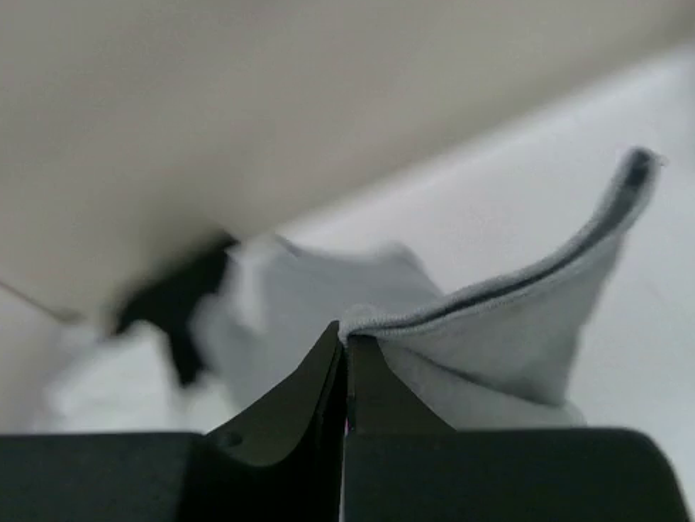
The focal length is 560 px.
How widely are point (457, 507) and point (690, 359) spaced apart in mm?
404

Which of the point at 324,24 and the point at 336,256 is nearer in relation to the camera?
the point at 324,24

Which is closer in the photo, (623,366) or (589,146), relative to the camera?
(623,366)

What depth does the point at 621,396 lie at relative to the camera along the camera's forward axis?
373 mm

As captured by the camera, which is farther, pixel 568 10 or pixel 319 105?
pixel 319 105

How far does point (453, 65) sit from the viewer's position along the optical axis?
56.4 centimetres

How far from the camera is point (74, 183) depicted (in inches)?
27.30

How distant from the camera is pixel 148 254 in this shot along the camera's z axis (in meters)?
0.799

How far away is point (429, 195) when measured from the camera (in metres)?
0.594

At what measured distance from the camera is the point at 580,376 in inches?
15.59

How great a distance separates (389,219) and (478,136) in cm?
13.4

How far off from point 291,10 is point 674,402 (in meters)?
0.451

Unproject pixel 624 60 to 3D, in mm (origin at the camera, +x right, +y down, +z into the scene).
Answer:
(282, -204, 553)

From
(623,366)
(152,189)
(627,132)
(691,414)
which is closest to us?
(691,414)

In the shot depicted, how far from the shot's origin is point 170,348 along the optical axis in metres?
0.641

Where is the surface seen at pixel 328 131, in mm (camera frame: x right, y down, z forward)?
(-21, -145, 627)

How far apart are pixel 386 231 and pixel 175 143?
263 mm

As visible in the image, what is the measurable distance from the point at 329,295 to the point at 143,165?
28.1 cm

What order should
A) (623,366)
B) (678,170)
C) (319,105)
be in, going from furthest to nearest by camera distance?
(319,105) > (678,170) > (623,366)

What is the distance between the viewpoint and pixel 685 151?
0.454 meters

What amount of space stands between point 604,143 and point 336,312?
302 millimetres

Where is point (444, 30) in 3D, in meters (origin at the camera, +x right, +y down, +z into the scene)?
(0.094, -0.223, 0.535)

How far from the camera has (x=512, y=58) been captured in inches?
21.99
